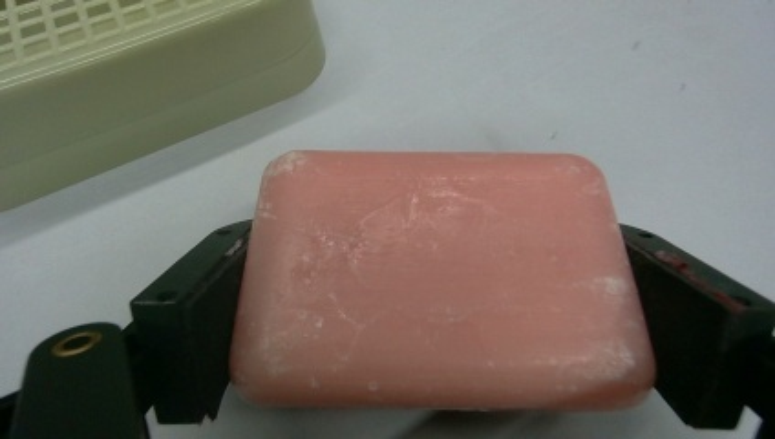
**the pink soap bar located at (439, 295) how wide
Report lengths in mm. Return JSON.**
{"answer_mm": 47}

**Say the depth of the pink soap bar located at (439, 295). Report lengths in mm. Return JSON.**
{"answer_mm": 69}

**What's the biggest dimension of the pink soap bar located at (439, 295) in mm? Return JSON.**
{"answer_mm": 71}

